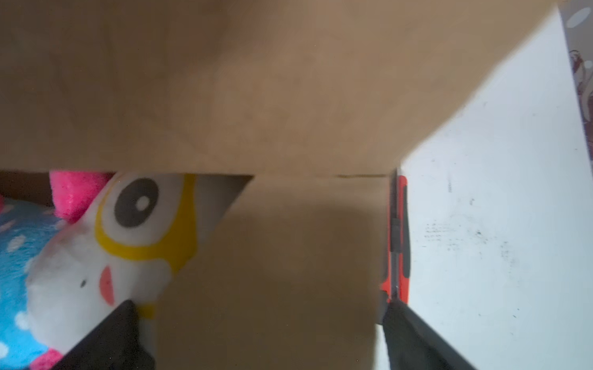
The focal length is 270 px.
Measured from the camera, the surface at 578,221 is 388 millimeters away.
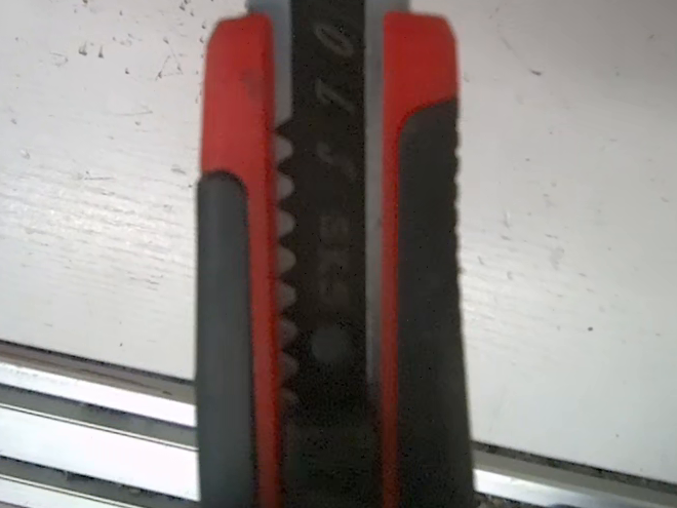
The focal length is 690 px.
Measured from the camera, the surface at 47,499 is 303 millimeters away.
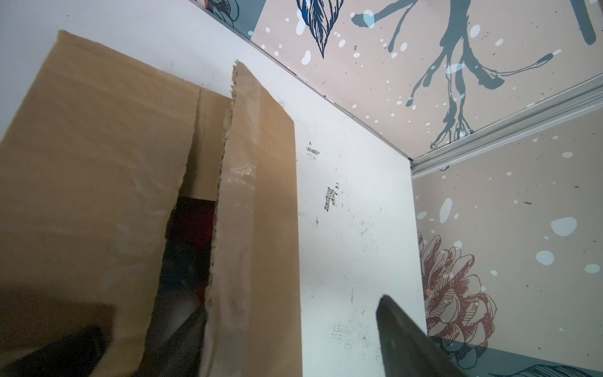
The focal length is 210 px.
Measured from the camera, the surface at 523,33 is 361 millimeters away.
